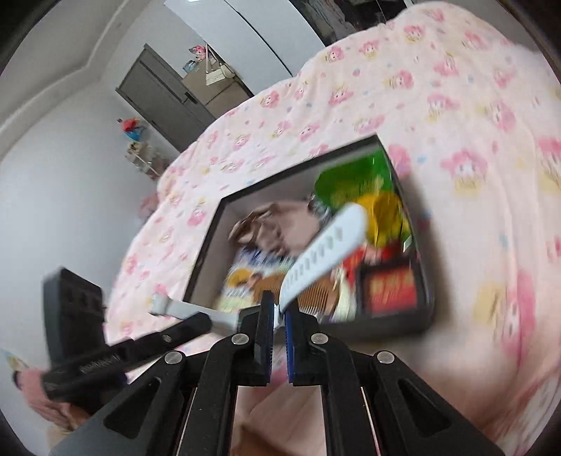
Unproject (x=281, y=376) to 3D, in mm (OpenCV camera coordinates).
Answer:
(4, 169, 229)

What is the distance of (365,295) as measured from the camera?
198 mm

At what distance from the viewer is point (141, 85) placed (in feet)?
5.645

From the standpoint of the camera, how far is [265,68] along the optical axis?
1.332 m

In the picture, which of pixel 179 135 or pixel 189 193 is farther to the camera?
pixel 179 135

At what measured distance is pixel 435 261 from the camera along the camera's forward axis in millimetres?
184

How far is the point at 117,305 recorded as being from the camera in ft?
2.073

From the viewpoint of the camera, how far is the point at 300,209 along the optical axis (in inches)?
12.20

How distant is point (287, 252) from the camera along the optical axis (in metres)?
0.290

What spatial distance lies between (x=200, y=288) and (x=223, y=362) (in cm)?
25.3

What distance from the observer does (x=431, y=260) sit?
18.8cm

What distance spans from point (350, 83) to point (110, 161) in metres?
2.478

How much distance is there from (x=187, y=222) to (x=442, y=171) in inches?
25.18

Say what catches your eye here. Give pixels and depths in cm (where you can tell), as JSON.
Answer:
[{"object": "box", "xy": [207, 242], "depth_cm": 33.1}, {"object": "grey door", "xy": [164, 94], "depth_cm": 186.0}, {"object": "wooden comb", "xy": [308, 291]}]

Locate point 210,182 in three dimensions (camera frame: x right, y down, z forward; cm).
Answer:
(-21.8, -18.5, 66.2)

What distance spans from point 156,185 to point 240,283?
97.57 inches

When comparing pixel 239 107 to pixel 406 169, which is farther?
pixel 239 107

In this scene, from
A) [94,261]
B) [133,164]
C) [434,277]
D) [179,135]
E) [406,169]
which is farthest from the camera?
[179,135]
